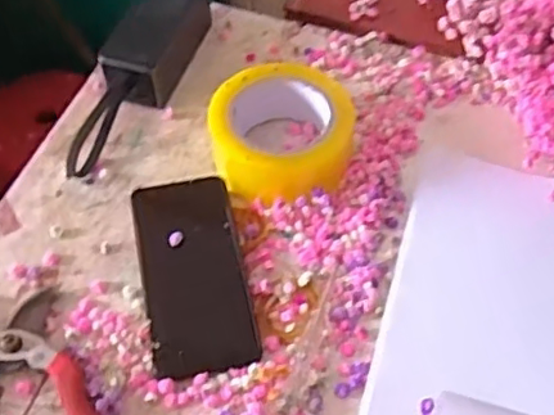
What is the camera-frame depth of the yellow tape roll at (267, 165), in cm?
57.6
